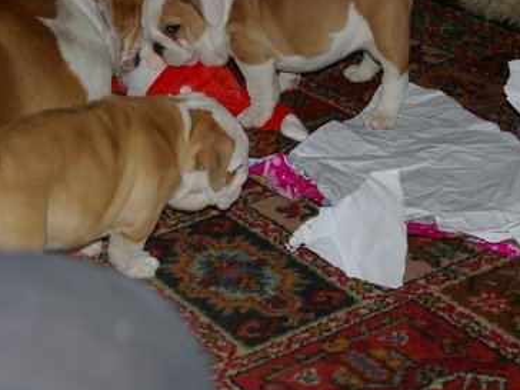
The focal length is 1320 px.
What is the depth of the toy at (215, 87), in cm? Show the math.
Opposite edges: (113, 79), (308, 132)
Physical size: about 27.4 cm
Size in pixels = sqrt((308 - 113)^2 + (132 - 79)^2) = 202 px
Depth = focal length * physical size / size in pixels = 1320 * 27.4 / 202 = 179.0 cm
